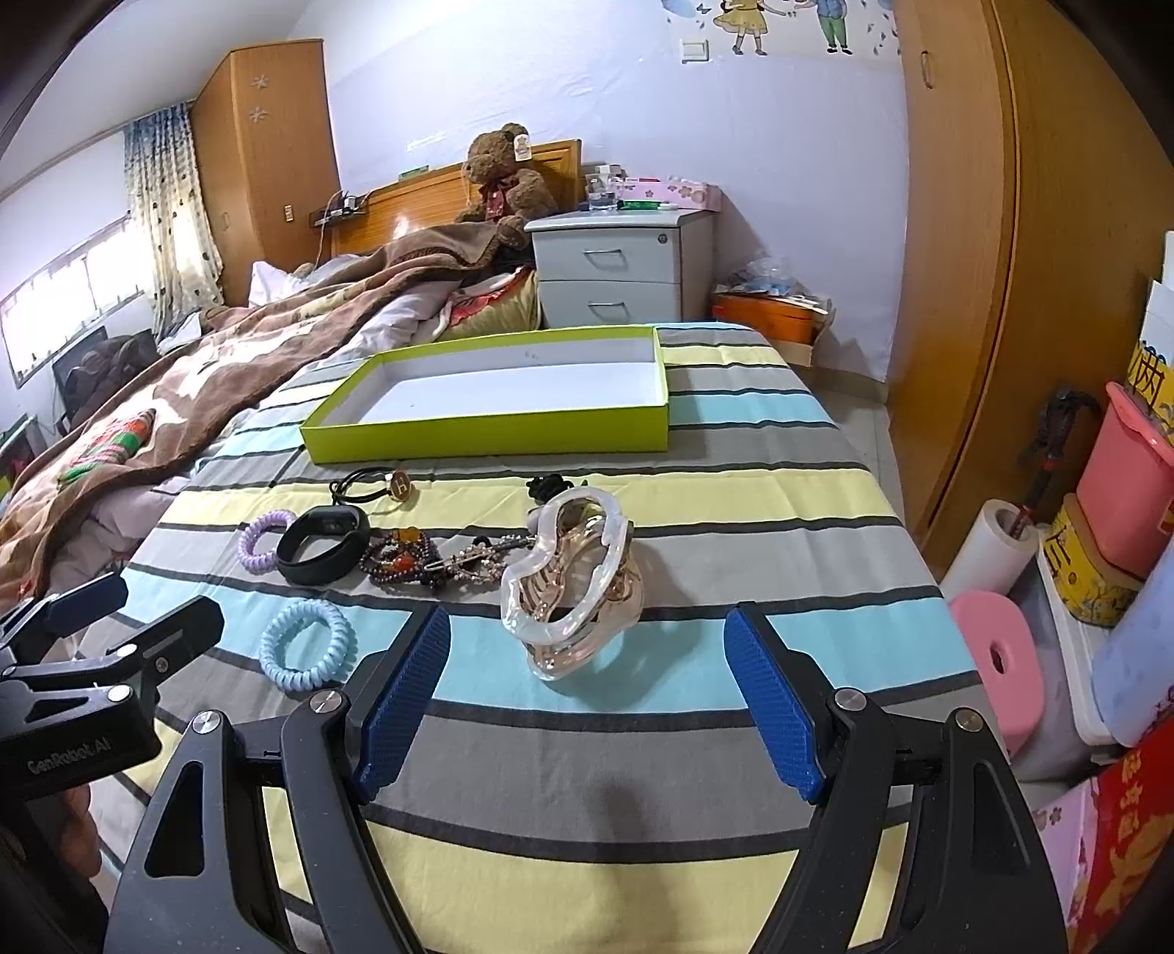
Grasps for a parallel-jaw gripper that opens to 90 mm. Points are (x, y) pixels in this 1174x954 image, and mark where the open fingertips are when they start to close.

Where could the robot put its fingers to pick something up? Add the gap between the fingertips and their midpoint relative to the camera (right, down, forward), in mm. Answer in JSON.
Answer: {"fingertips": [[312, 605], [363, 502]], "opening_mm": 83, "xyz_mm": [-141, 32, 232]}

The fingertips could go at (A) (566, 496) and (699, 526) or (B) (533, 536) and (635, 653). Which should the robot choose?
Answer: B

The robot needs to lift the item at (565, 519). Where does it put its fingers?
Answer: [[491, 634], [647, 565]]

